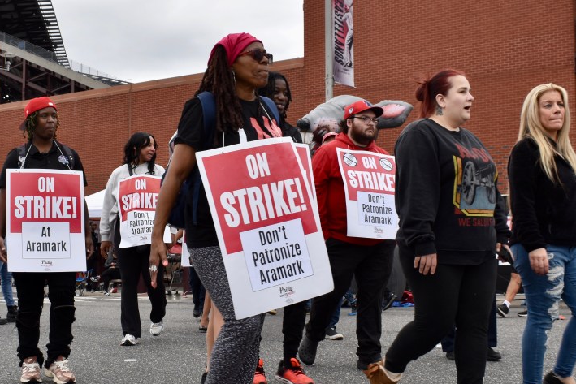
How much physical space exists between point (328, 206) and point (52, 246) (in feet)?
6.37

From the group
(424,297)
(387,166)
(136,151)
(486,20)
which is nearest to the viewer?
(424,297)

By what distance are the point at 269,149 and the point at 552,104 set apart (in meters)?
1.93

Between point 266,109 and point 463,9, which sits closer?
point 266,109

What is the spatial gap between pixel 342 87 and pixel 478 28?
4.42m

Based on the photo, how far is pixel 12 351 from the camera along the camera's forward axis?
6884 mm

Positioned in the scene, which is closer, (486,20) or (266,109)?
(266,109)

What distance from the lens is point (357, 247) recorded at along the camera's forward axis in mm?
5605

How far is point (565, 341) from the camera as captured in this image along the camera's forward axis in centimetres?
481

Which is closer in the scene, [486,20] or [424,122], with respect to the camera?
[424,122]

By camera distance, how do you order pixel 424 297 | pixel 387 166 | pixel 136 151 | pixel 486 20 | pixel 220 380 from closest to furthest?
1. pixel 220 380
2. pixel 424 297
3. pixel 387 166
4. pixel 136 151
5. pixel 486 20

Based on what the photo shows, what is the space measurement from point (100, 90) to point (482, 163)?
29.0m

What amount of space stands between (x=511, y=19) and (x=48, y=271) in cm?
1981

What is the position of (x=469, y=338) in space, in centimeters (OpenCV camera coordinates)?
(90, 73, 409)

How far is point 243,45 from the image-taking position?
3667 mm

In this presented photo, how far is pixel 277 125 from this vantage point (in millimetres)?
3937

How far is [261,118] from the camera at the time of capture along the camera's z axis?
3.79m

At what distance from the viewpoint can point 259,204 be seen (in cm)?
347

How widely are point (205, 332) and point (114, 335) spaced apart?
0.96 meters

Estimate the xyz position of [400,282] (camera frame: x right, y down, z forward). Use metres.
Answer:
(1.79, 1.45, 13.05)

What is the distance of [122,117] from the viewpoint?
3061cm

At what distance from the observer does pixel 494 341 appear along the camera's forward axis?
6.59 metres

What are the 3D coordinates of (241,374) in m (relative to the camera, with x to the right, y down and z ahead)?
(-0.20, 0.80, 3.56)
